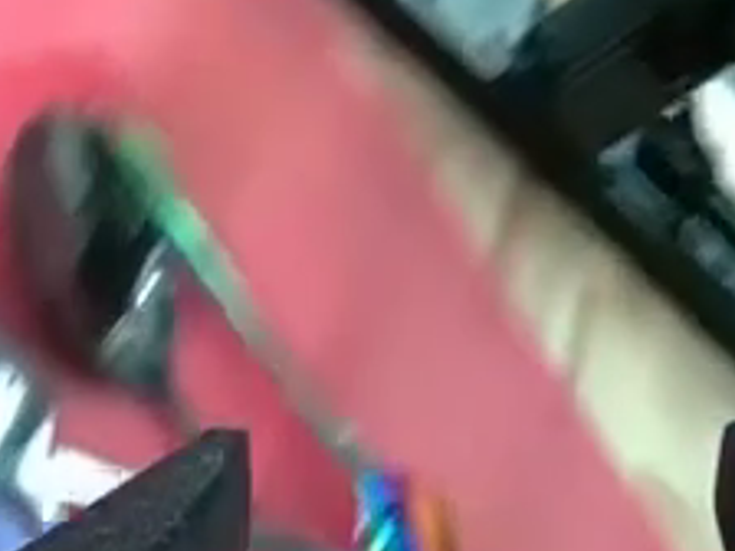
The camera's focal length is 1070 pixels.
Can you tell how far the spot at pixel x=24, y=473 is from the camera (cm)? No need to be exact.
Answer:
~23 cm
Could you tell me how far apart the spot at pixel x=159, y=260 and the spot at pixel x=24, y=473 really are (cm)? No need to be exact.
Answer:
~6 cm
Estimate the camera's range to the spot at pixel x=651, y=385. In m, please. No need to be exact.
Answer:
~0.40 m
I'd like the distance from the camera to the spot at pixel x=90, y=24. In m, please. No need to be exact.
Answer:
~0.29 m
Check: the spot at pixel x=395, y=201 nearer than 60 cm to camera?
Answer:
yes
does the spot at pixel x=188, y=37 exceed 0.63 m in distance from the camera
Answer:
no
